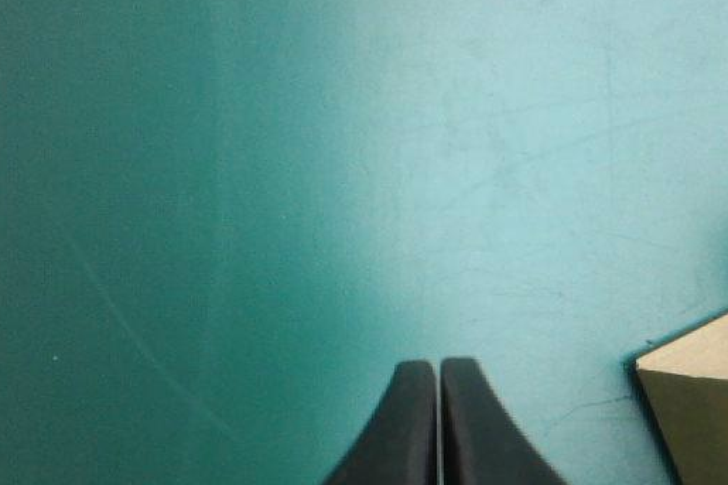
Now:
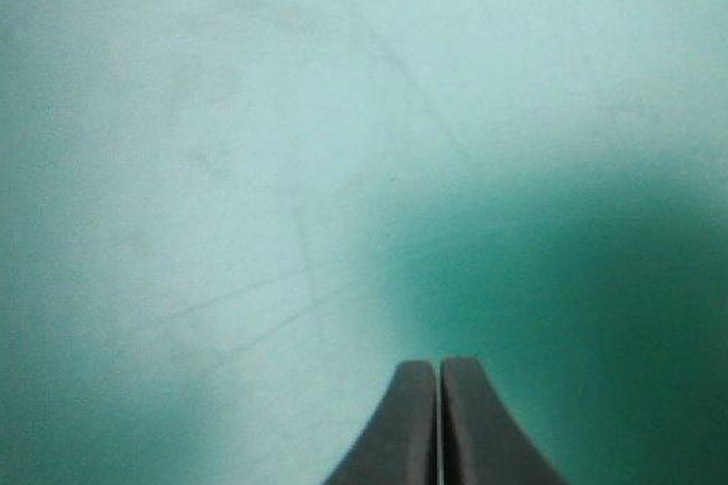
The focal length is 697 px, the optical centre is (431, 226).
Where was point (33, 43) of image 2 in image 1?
out of view
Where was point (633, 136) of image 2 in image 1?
out of view
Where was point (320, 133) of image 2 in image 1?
out of view
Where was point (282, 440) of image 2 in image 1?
[567, 229]
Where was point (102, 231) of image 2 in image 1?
[455, 25]
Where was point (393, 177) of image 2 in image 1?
[712, 17]
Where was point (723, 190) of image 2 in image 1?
out of view
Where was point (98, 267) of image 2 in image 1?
[448, 54]
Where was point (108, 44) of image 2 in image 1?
out of view
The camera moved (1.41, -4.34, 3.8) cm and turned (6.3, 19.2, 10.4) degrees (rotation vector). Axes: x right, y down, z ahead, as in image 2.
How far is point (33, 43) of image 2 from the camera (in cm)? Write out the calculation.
Same point in image 1: out of view, so can't triangulate
Estimated depth ≈ 23.9 cm
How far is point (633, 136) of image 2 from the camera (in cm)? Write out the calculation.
Same point in image 1: out of view, so can't triangulate
Estimated depth ≈ 34.4 cm
